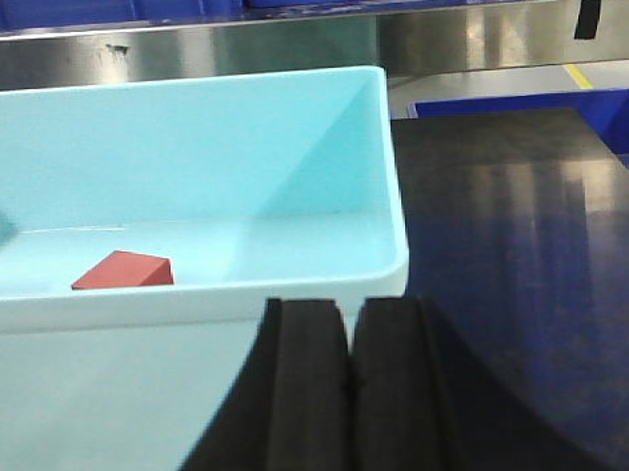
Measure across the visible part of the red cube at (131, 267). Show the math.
Actual span ≈ 4.2 cm
Opposite edges: (87, 271), (171, 265)
Apparent span = sqrt((171 - 87)^2 + (271 - 265)^2) = 84 px
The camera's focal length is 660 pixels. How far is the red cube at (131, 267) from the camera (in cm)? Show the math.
Depth = focal length * actual span / apparent span = 660 * 4.2 / 84 = 33.0 cm
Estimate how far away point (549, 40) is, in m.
0.576
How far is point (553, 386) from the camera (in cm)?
30.0
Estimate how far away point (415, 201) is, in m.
0.470
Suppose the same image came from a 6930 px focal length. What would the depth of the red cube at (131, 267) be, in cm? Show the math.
Depth = focal length * actual span / apparent span = 6930 * 4.2 / 84 = 346.5 cm
